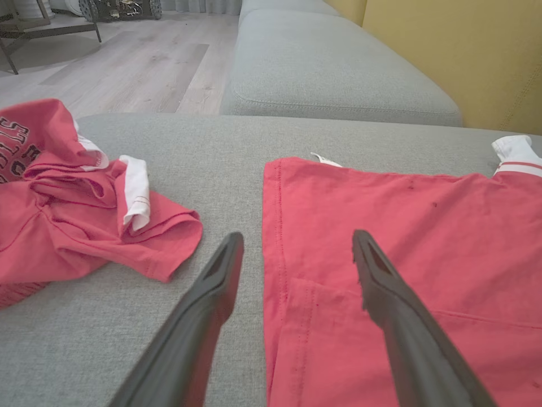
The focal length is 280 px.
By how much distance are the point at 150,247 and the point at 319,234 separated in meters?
0.132

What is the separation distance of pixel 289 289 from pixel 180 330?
137 mm

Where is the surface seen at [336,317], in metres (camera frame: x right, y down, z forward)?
(0.045, 0.078, 0.183)

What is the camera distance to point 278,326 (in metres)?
0.180

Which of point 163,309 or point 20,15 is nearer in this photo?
point 163,309

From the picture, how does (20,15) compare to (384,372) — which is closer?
(384,372)

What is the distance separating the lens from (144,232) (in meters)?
0.222

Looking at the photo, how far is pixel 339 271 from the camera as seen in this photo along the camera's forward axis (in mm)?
208

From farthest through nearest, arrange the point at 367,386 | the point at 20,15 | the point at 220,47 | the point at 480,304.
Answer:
the point at 20,15, the point at 220,47, the point at 480,304, the point at 367,386

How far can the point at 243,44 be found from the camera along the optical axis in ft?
2.847

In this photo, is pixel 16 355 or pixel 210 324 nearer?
pixel 210 324

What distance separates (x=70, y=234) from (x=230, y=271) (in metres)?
0.162

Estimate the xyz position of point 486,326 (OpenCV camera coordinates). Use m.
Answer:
(0.152, 0.087, 0.174)

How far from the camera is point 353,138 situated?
0.370m

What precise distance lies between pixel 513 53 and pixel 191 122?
2.135 ft

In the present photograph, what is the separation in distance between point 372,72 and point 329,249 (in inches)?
23.08

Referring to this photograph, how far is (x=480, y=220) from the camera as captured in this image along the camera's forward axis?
0.245 meters

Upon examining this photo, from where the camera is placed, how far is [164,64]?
68.41 inches

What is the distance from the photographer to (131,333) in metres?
0.178

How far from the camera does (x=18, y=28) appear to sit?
2.092 m

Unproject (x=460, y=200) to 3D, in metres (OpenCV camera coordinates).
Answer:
(0.192, -0.004, 0.261)

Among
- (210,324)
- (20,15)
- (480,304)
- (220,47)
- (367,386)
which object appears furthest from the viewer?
(20,15)

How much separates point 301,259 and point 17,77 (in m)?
1.969
